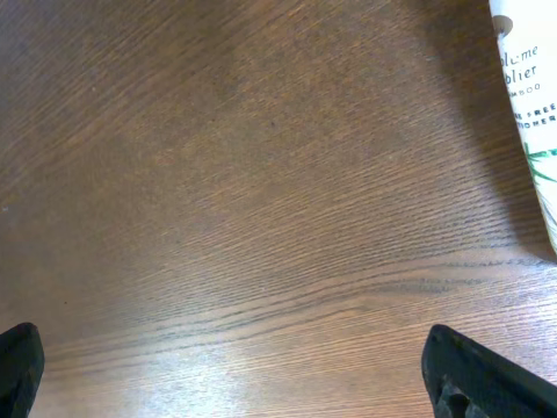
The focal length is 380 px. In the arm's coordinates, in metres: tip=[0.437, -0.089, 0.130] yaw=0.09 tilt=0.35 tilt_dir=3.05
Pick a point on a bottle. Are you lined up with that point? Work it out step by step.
Bottle: pixel (549, 29)
Going straight down, the gripper lands at: (310, 188)
Offset right in the image ≈ 0.077 m
Offset up in the image ≈ 0.077 m
Image right, in the arm's axes = (cos(yaw), sin(yaw)) = (cos(0.09), sin(0.09)) = (0.996, 0.090)
Image up, in the arm's axes = (-sin(yaw), cos(yaw)) = (-0.090, 0.996)
Move = offset right * image right + offset up * image up = 0.077 * (0.996, 0.090) + 0.077 * (-0.090, 0.996) = (0.070, 0.084) m
Goal = tip + move = (0.437, -0.089) + (0.070, 0.084) = (0.507, -0.005) m
Distance to move = sqrt(0.070^2 + 0.084^2) = 0.109 m
Lined up (within 0.02 m)? 0.109 >= 0.02, so no
